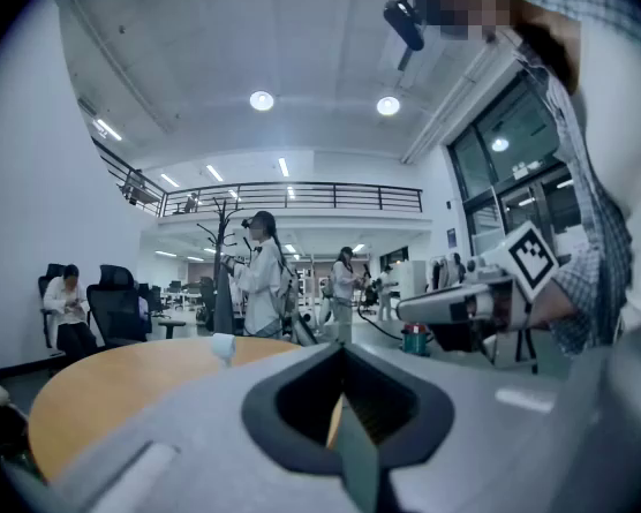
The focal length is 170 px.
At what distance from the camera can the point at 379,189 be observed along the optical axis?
4090 mm

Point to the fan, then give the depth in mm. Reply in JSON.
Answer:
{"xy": [221, 346], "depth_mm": 348}

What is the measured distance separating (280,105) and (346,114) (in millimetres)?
1606

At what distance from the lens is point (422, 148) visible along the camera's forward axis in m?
3.566

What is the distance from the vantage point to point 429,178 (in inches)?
147.83

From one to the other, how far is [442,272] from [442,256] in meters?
0.663

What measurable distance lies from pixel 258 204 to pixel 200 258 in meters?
3.323

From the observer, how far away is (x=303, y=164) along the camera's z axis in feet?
16.687

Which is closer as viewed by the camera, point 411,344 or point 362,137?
point 411,344

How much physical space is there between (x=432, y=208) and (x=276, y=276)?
165.25 inches

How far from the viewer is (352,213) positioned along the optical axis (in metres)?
3.681

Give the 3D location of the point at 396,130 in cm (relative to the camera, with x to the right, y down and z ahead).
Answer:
(198.6, -341.6, 383.6)

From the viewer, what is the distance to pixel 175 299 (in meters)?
5.029

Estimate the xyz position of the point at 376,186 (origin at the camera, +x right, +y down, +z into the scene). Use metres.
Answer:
(1.390, -1.781, 4.058)

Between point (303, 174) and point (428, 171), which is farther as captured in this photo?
point (303, 174)

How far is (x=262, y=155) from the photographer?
15.345 feet

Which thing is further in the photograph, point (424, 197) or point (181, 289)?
point (181, 289)

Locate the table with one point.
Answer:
(150, 387)

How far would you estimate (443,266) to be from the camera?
304.5cm
